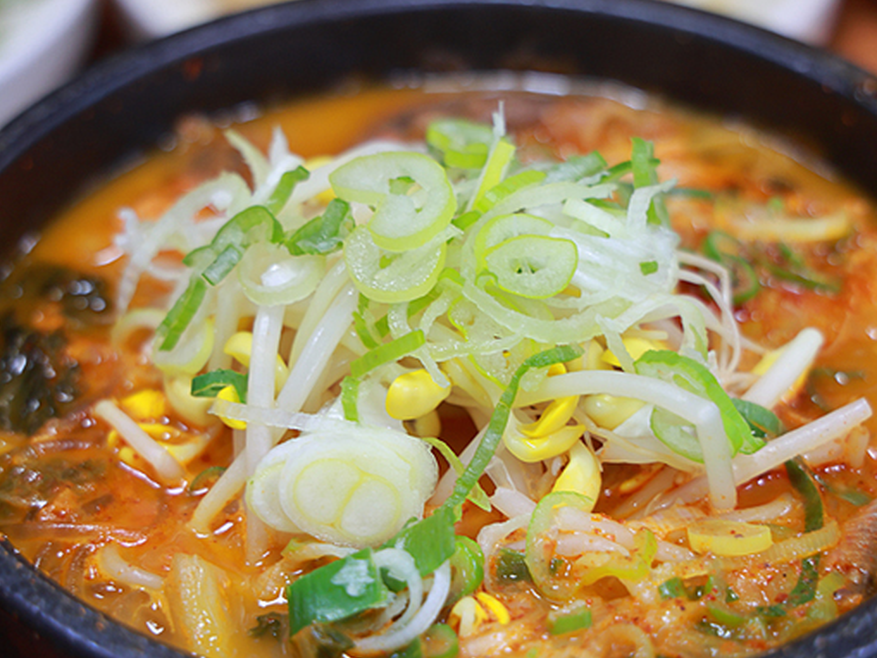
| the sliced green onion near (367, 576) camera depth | 10.2 inches |
